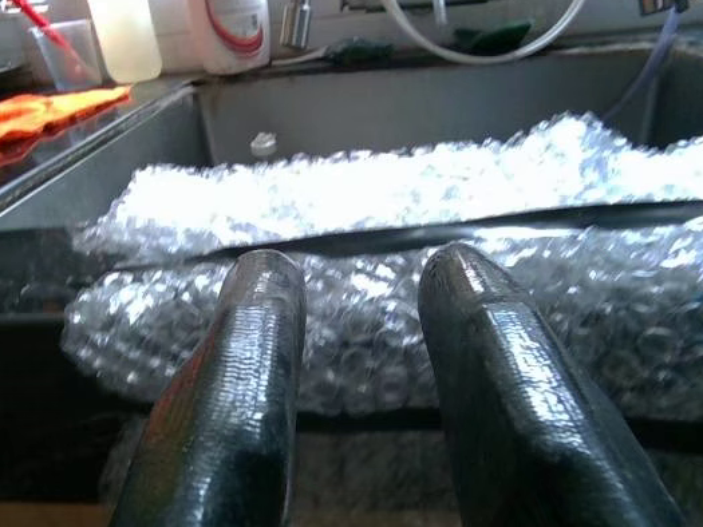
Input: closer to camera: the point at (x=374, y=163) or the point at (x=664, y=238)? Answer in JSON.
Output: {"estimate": "point at (x=664, y=238)"}
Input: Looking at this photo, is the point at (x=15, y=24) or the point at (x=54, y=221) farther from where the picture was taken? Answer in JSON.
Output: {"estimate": "point at (x=15, y=24)"}
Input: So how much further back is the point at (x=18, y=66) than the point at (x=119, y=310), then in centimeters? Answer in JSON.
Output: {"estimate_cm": 49.8}
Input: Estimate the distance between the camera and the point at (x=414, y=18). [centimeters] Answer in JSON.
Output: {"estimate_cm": 60.0}
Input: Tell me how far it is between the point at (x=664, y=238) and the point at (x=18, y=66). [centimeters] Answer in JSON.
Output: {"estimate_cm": 77.7}
